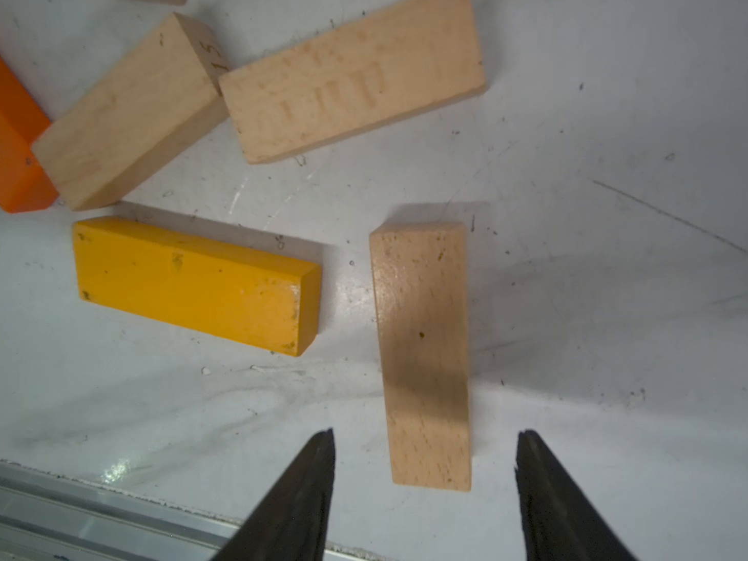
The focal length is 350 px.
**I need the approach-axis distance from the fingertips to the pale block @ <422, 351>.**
0.023 metres.

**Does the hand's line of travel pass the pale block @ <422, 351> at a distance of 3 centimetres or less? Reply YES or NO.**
YES.

